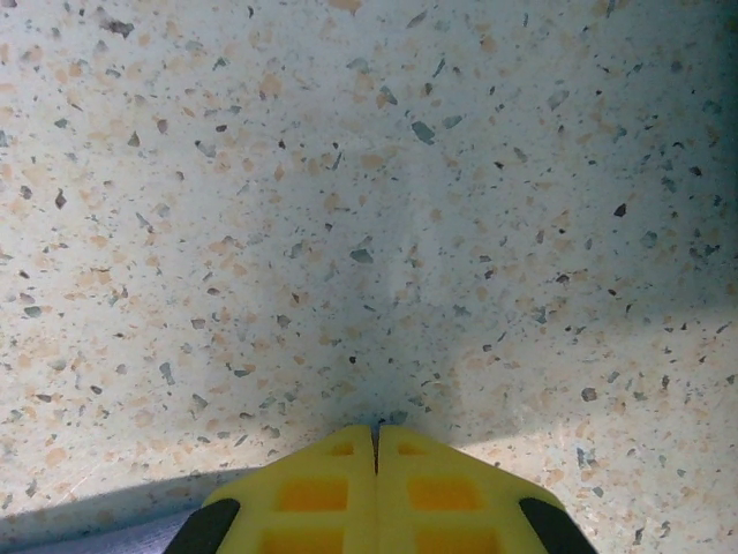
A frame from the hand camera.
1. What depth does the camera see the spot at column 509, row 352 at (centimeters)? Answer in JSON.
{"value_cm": 9.4}
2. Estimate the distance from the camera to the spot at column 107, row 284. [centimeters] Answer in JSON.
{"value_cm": 8.5}
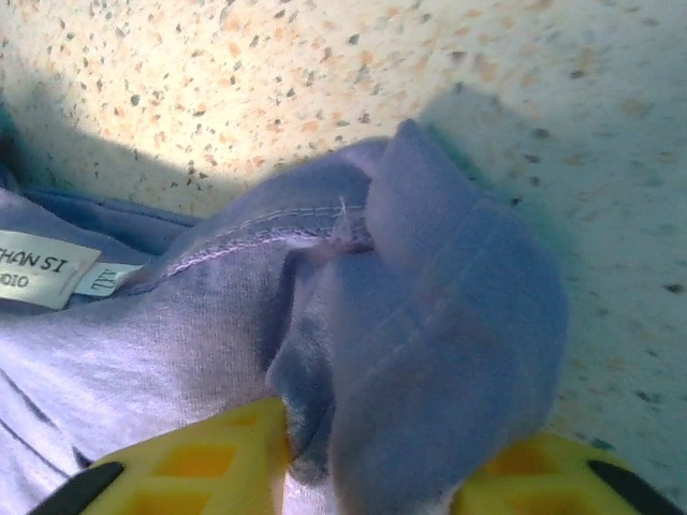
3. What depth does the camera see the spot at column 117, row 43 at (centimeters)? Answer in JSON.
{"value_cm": 11.4}
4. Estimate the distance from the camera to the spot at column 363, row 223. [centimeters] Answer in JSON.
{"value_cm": 8.3}
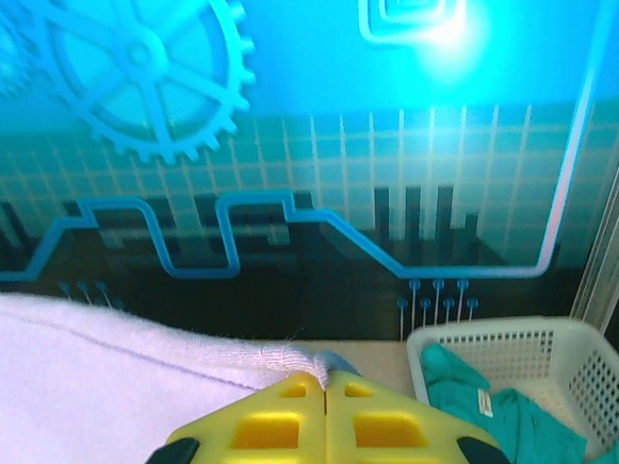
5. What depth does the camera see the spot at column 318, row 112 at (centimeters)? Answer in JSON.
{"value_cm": 52.4}
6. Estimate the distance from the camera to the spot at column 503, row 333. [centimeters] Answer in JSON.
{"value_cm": 58.0}
